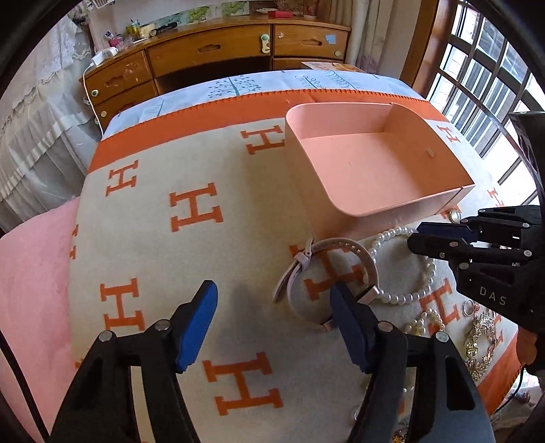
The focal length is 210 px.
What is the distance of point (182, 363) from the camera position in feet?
0.203

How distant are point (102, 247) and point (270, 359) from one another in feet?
0.606

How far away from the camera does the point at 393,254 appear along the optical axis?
156mm

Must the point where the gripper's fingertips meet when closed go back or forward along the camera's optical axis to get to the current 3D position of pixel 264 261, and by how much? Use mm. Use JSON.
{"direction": "forward", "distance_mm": 24}

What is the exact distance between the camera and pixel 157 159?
0.675 feet

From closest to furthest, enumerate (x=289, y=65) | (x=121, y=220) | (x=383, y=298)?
(x=383, y=298)
(x=121, y=220)
(x=289, y=65)

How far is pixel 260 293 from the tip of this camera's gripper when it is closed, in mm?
19

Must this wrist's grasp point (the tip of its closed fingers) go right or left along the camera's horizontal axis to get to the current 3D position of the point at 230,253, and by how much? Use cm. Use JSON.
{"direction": "left", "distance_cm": 3.1}

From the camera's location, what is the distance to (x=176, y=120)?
24.0cm

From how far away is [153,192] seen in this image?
0.185 meters

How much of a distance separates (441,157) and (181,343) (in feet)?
0.925

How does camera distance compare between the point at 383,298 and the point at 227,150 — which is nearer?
the point at 383,298

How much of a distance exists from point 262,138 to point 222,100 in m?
0.116

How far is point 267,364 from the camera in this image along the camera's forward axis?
12.2 cm

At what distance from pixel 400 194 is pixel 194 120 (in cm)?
26.5

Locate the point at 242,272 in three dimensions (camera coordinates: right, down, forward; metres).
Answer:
(-0.021, 0.030, 0.151)

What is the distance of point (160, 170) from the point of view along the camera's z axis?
19.8cm

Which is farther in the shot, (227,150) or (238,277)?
(227,150)

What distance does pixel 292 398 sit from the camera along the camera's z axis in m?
0.110

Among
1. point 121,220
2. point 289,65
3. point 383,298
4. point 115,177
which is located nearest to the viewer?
point 383,298

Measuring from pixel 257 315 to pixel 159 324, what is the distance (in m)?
0.077

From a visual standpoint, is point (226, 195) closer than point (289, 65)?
Yes

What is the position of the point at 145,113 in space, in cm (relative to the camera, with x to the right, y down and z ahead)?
(-21.1, -19.8, 26.3)

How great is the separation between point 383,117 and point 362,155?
0.225ft

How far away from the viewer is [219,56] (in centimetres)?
60.3

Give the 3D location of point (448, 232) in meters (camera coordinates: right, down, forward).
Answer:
(0.141, 0.001, 0.123)

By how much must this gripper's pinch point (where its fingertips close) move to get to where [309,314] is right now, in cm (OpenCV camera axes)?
(2.7, 2.4, 0.7)
